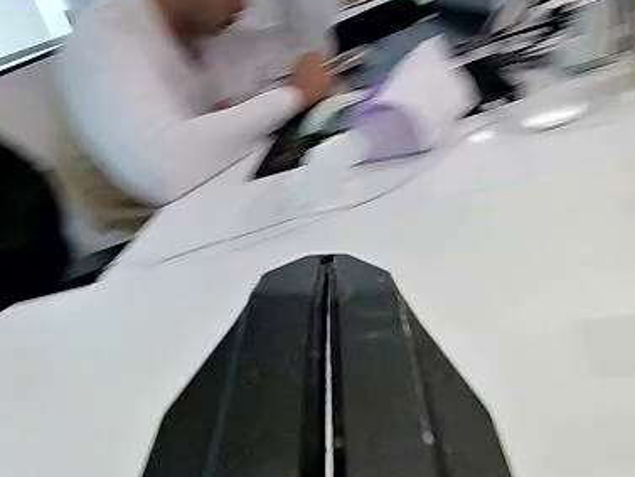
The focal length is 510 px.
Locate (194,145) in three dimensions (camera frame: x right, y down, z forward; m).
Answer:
(-0.169, -0.127, 0.699)

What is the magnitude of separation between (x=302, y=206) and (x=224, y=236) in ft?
0.289

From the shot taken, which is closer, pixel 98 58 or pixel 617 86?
pixel 617 86

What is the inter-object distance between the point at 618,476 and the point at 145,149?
645 mm

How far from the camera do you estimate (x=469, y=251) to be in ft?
1.233

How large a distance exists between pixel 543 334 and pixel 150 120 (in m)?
0.590

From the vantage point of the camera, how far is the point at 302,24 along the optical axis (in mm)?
1155

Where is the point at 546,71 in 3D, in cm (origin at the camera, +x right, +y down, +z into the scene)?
(28.1, -20.5, 62.4)

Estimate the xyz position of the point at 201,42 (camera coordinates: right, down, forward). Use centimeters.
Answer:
(-21.9, -36.8, 96.1)

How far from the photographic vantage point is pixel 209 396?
2.49 inches

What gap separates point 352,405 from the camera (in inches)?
2.37

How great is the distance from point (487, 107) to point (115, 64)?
0.531 metres

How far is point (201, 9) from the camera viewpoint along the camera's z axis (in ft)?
2.979

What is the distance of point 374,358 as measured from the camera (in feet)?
0.215

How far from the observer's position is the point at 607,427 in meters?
0.230

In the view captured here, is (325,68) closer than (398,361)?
No

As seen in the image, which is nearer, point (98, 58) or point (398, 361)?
point (398, 361)

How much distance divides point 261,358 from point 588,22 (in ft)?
2.214

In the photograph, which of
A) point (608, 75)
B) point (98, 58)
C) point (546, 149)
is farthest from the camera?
point (98, 58)

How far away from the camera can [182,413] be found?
0.062 metres

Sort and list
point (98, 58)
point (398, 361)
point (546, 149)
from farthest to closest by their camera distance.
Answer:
point (98, 58) → point (546, 149) → point (398, 361)

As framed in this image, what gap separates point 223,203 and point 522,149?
1.131 ft

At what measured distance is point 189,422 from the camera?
0.061 meters
